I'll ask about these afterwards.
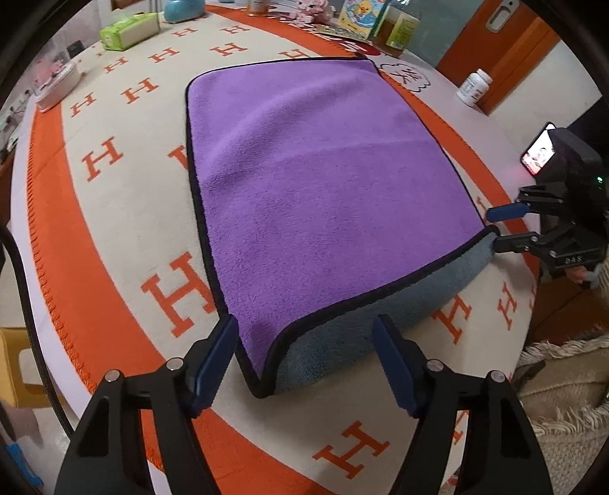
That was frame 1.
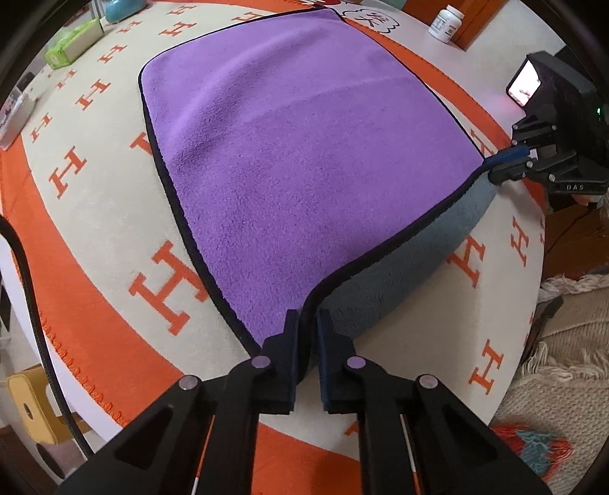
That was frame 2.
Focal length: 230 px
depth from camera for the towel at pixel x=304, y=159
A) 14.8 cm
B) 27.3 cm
A
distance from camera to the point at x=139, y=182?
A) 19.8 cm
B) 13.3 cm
B
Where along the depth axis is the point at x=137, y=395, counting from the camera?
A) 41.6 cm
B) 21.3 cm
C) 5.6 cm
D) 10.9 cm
D
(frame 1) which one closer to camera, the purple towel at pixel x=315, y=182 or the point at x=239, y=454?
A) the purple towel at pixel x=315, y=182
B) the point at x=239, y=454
B
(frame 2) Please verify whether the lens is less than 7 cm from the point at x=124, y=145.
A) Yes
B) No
B
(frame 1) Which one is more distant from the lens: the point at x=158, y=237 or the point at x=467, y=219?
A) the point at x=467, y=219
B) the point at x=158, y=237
A
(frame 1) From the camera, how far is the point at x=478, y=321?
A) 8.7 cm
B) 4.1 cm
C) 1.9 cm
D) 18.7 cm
D
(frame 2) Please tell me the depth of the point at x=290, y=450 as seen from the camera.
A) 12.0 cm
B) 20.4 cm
A
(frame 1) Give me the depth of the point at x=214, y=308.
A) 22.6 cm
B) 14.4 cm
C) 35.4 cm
B
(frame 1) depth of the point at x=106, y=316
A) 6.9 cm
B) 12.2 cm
B
